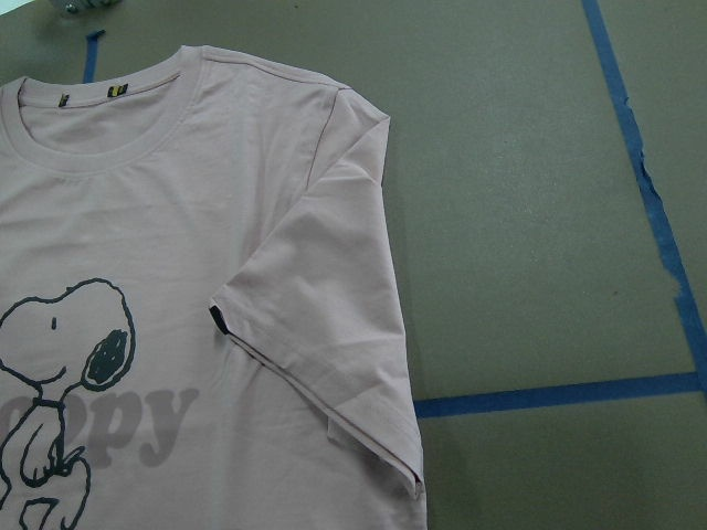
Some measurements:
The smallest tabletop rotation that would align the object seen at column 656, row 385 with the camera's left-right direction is 4°.
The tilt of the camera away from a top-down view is 24°.
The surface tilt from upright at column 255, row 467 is 90°.
